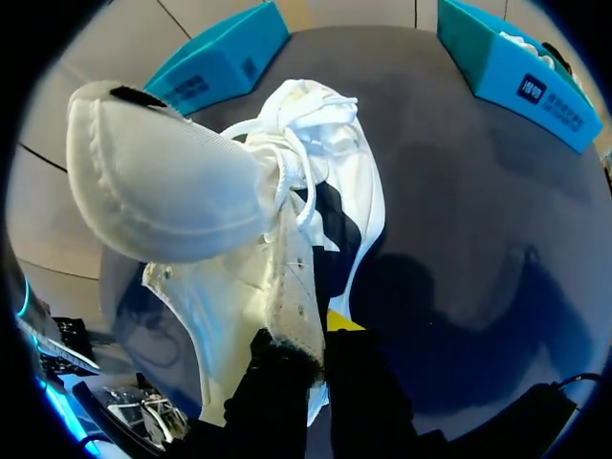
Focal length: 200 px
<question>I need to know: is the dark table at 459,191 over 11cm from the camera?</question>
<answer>Yes.</answer>
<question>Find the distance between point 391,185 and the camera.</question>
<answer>It's about 20.4cm away.</answer>
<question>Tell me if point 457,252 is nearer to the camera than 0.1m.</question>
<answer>No.</answer>
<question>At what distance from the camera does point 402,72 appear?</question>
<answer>I'd estimate 23.7cm.</answer>
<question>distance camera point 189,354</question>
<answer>21.9cm, roughly.</answer>
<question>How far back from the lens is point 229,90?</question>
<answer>It's 29.1cm away.</answer>
